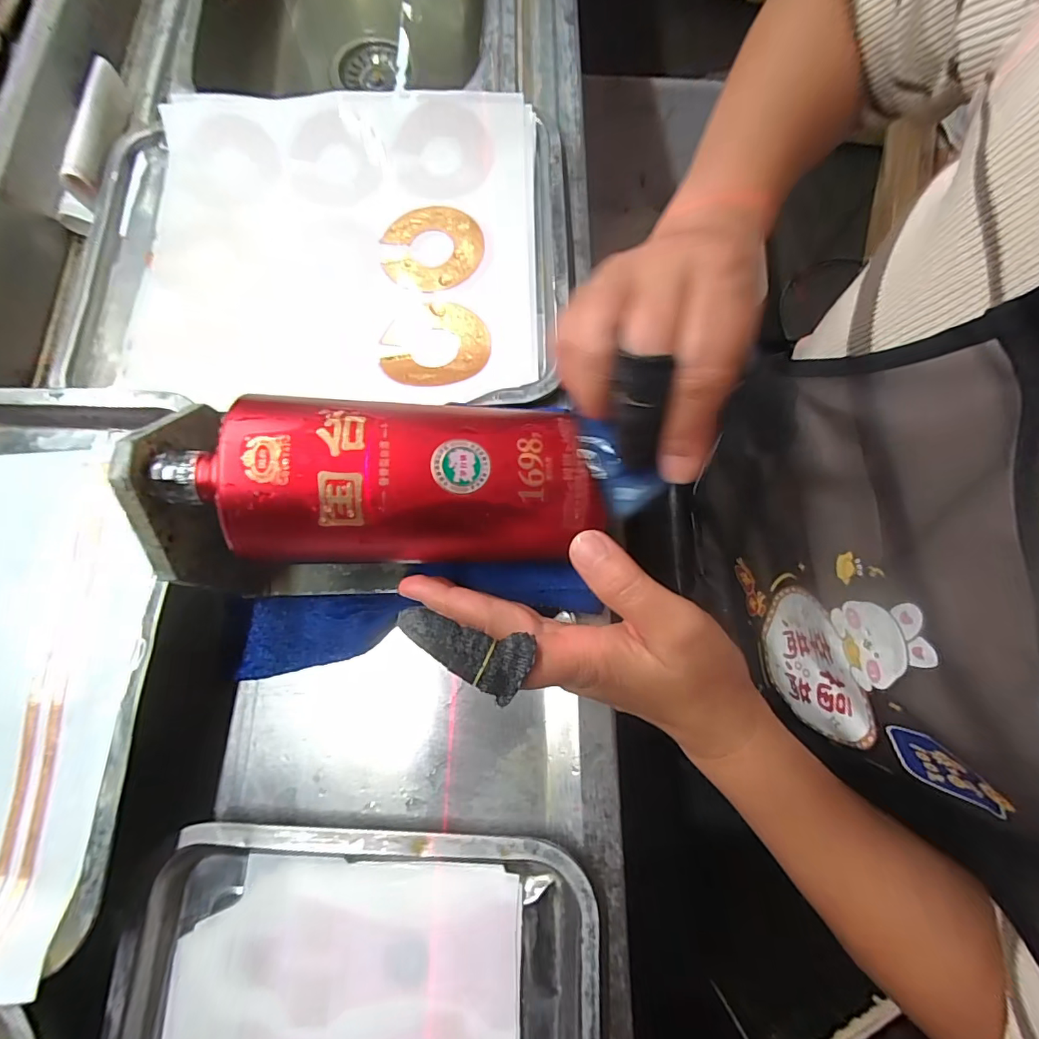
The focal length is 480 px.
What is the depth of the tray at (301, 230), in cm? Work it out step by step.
Edges: (112, 266), (567, 259)
True span ≈ 36.1 cm
Span in pixels = √((567 - 112)² + (266 - 259)²) = 455 px
Distance from the camera = focal length · true span / span in pixels = 480 · 36.1 / 455 = 38.1 cm
